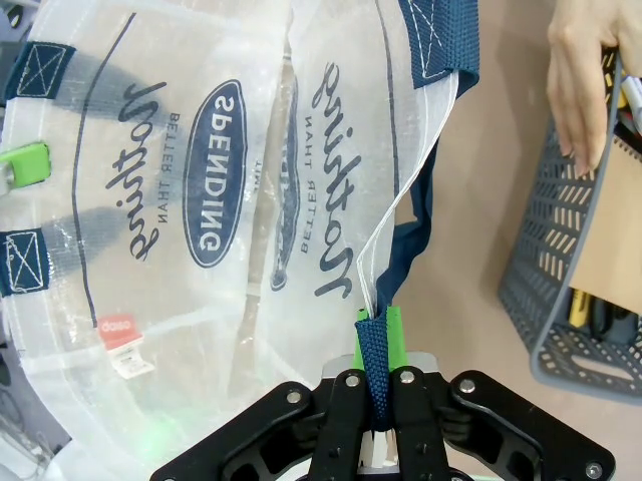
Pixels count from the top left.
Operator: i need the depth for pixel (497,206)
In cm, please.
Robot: 30.8 centimetres
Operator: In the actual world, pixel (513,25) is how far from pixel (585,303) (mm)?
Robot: 279 millimetres
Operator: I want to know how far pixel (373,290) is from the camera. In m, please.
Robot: 0.130 metres
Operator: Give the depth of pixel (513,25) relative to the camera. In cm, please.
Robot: 27.8 centimetres
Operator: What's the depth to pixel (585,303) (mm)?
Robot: 275 millimetres
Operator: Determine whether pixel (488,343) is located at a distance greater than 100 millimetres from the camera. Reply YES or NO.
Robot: YES
